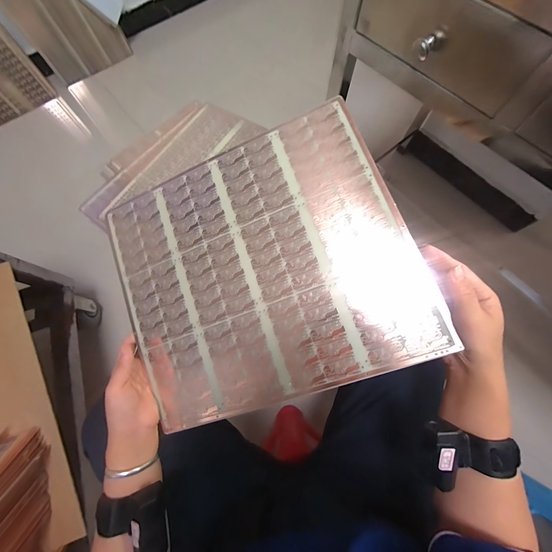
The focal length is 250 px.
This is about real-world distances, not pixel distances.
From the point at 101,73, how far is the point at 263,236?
151.0 centimetres

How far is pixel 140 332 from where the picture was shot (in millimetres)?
354

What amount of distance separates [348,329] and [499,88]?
0.347m

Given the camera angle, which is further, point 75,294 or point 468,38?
point 75,294

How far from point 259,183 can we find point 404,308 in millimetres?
240

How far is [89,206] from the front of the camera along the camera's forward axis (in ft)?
1.519

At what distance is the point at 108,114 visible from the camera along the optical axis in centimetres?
133.5

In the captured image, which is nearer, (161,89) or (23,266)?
(23,266)

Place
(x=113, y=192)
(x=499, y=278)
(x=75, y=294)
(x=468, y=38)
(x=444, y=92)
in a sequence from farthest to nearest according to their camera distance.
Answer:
(x=499, y=278)
(x=75, y=294)
(x=113, y=192)
(x=444, y=92)
(x=468, y=38)

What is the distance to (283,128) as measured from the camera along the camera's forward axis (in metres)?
0.341

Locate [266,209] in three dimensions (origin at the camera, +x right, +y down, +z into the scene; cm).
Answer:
(-1.3, -8.9, 32.9)

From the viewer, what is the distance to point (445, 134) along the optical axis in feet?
3.069

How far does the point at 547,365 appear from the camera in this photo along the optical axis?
846 millimetres

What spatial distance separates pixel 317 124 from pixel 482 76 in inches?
8.15

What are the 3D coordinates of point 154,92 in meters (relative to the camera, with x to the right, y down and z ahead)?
(-0.679, -1.027, 1.385)

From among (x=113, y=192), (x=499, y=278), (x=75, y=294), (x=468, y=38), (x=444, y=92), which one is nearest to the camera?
(x=468, y=38)

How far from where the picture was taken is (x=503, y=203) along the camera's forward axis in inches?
35.50

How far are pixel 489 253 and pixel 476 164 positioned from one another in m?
0.350

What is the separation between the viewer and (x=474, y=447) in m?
0.257

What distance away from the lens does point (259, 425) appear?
72.6cm

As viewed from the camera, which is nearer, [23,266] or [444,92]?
[444,92]

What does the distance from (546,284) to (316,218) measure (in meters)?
1.115

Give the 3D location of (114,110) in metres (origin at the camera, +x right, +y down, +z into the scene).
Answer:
(-0.876, -0.894, 1.334)
